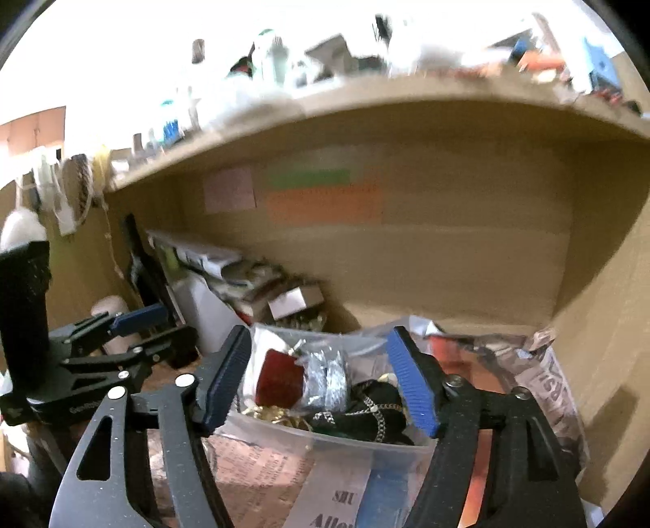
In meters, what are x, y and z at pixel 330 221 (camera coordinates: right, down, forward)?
(0.018, -0.077, 0.409)

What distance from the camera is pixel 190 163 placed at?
0.28 metres

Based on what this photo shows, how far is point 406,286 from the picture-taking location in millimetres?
394

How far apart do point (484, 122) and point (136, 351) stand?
32.2 cm

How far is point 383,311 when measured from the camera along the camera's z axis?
429 mm

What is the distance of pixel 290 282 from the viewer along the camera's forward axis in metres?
0.43

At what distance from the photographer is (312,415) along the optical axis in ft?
0.75

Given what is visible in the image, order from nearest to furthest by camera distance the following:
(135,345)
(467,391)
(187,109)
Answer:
1. (467,391)
2. (135,345)
3. (187,109)

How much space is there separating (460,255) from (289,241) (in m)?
0.30

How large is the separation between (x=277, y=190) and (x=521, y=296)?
45.7 centimetres

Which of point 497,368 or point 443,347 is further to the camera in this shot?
point 443,347

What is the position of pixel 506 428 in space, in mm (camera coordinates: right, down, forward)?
(61, 52, 52)

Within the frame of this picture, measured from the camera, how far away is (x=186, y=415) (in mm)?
59

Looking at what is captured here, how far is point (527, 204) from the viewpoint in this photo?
25.7cm

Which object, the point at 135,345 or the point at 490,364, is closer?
the point at 135,345

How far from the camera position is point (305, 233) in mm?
438

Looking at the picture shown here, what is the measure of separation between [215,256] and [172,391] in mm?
357

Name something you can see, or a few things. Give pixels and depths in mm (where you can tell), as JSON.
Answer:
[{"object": "clear plastic box", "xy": [366, 451]}, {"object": "dark cloth bag", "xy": [374, 406], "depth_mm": 222}]
